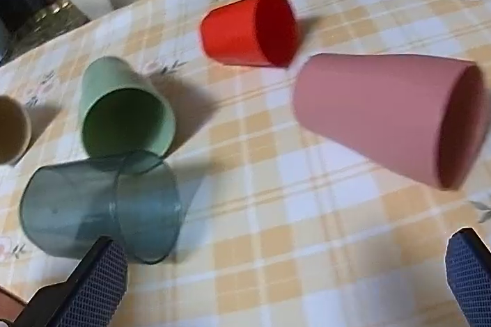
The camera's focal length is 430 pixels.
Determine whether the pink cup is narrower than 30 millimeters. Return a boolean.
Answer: False
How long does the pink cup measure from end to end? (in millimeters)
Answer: 120
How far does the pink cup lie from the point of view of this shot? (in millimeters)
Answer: 204
